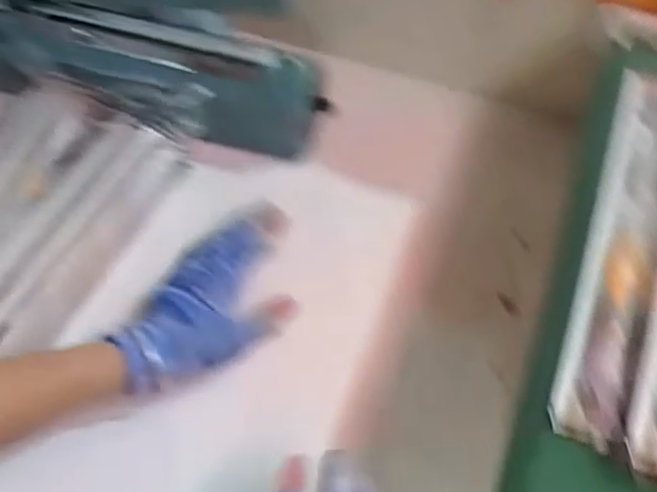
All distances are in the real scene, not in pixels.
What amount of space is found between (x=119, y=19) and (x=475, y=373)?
438 mm

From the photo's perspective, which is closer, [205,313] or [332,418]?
[205,313]

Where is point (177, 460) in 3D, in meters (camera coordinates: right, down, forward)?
(-0.132, 0.188, 0.643)

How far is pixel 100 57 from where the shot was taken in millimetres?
652

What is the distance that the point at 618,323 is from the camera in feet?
1.378

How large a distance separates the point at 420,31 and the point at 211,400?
15.64 inches

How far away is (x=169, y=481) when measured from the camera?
0.642m

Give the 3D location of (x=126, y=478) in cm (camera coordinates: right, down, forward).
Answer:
(-17.6, 20.4, 64.4)

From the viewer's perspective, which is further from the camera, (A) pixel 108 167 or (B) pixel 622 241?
(A) pixel 108 167

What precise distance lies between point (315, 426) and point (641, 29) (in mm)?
430

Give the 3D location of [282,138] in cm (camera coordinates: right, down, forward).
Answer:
(-4.3, -10.1, 67.0)

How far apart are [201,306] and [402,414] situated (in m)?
0.193

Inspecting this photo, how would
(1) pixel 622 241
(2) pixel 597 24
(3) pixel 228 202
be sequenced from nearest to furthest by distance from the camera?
(1) pixel 622 241
(2) pixel 597 24
(3) pixel 228 202

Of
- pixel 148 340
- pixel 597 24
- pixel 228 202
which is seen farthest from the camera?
pixel 228 202

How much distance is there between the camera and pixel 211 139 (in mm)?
667

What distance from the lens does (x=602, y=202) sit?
0.477 m

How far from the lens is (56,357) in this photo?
19.63 inches

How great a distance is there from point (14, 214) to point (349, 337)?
28.9 centimetres

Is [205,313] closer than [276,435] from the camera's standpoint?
Yes

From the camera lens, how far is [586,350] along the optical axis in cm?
41.9

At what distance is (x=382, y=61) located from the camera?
0.733m

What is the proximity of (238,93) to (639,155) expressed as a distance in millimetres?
337

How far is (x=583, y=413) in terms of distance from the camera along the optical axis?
0.401 meters
